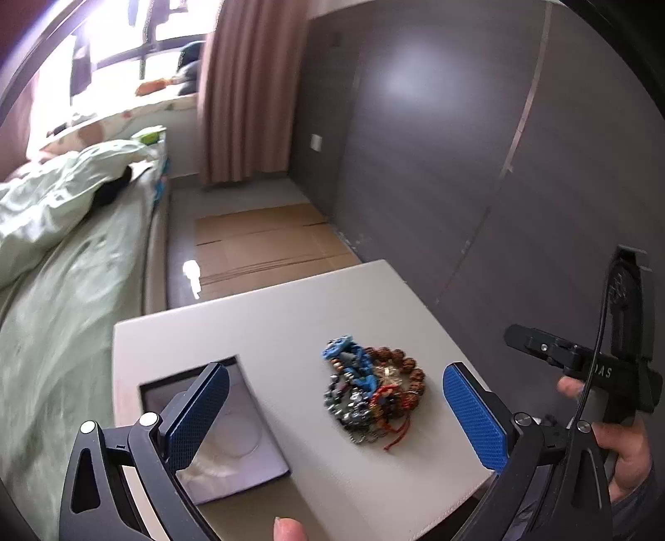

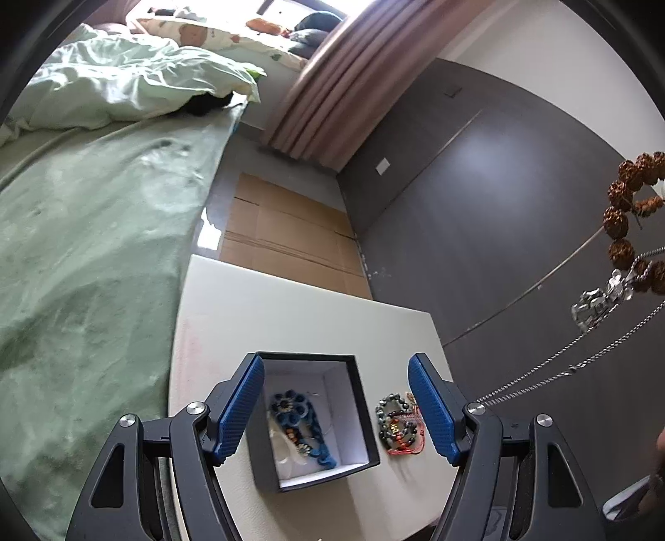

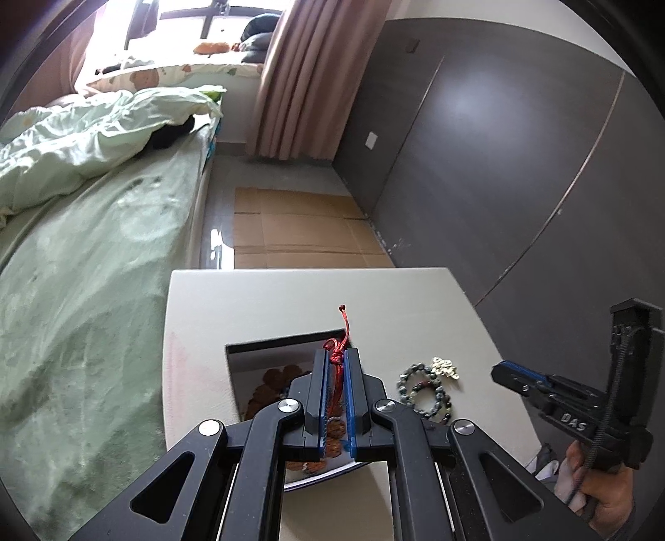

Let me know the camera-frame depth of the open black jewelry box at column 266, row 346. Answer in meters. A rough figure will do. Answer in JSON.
{"answer_m": 0.19}
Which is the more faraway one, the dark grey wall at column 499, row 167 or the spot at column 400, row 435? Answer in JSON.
{"answer": "dark grey wall at column 499, row 167"}
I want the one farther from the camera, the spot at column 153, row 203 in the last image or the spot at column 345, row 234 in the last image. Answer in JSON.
{"answer": "spot at column 345, row 234 in the last image"}
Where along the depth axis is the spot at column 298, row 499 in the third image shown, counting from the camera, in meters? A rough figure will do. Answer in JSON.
{"answer_m": 0.16}
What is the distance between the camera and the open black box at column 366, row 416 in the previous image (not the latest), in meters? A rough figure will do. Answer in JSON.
{"answer_m": 0.22}
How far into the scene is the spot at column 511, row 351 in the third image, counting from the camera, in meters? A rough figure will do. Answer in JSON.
{"answer_m": 0.61}
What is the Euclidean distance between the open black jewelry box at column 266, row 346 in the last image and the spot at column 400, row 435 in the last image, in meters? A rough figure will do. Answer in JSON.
{"answer_m": 0.15}
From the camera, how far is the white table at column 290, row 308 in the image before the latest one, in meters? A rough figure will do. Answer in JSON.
{"answer_m": 0.31}
